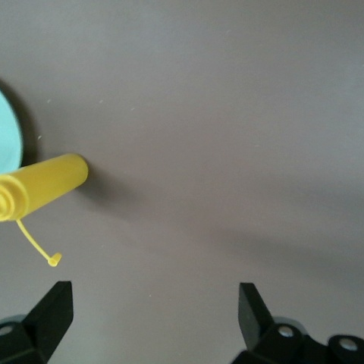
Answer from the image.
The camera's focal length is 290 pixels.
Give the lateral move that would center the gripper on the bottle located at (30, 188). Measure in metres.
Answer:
0.134 m left.
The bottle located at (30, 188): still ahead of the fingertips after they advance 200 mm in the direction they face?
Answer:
No.
